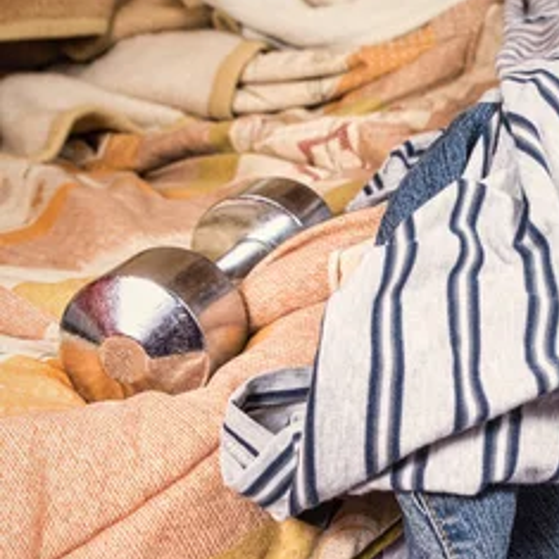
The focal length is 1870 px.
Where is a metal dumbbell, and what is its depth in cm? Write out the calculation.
Position in the image: (179, 298)
Edge pixels: (74, 386), (310, 189)
Span in pixels = sqrt((310 - 74)^2 + (386 - 189)^2) = 307 px
Actual span ≈ 24.7 cm
Distance = focal length * actual span / span in pixels = 1870 * 24.7 / 307 = 150.5 cm
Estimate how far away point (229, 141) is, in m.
2.164
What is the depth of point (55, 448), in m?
1.380
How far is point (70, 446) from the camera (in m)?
1.382
